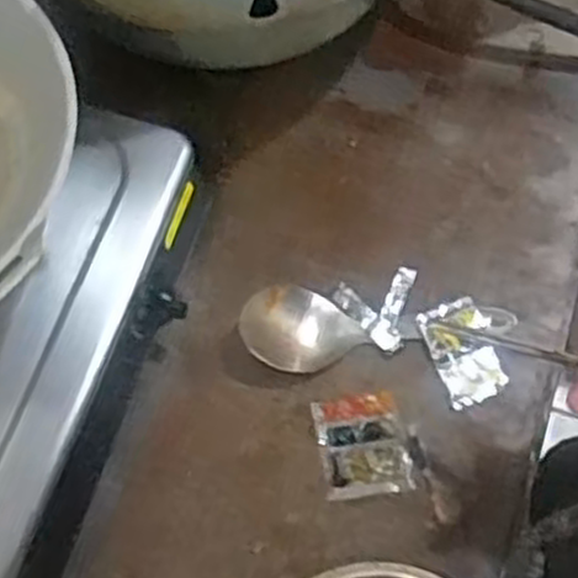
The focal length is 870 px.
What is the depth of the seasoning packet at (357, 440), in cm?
74.4
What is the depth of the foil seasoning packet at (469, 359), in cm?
77.1
